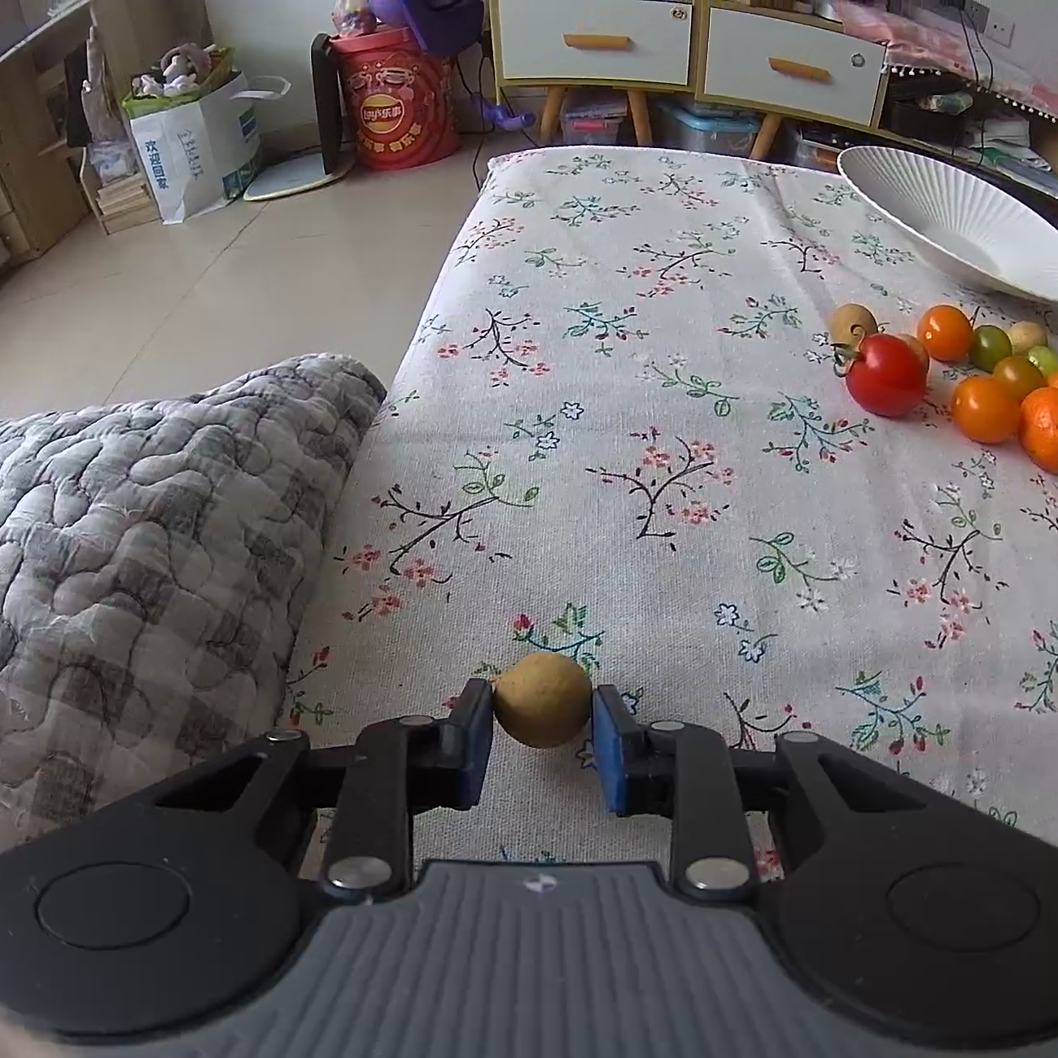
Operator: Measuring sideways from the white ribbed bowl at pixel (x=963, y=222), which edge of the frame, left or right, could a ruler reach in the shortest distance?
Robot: Right
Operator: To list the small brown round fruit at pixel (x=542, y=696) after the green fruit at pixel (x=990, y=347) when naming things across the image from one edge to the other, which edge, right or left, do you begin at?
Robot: Right
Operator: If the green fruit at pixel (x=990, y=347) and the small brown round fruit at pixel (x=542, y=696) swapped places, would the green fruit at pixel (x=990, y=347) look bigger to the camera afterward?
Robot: Yes
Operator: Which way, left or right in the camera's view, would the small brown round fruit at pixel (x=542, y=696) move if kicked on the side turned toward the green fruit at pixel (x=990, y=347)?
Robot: Left
